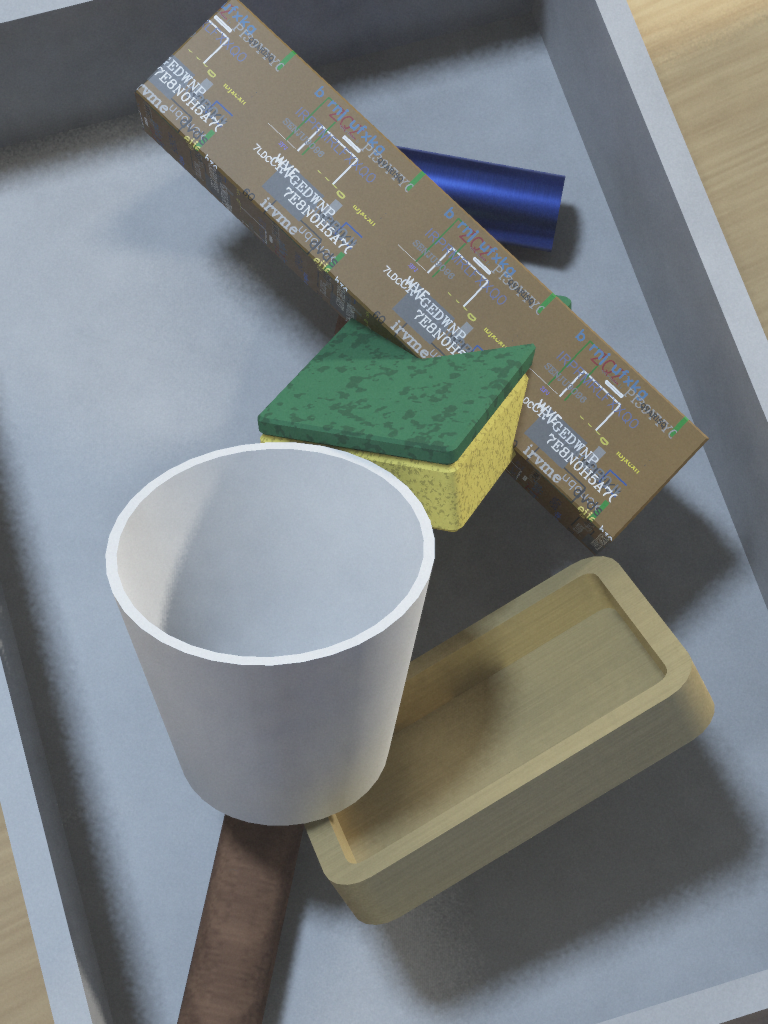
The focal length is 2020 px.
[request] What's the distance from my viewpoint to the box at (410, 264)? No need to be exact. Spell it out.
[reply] sixty-two centimetres
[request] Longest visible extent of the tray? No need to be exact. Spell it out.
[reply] twelve centimetres
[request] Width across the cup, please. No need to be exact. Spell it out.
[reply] eight centimetres
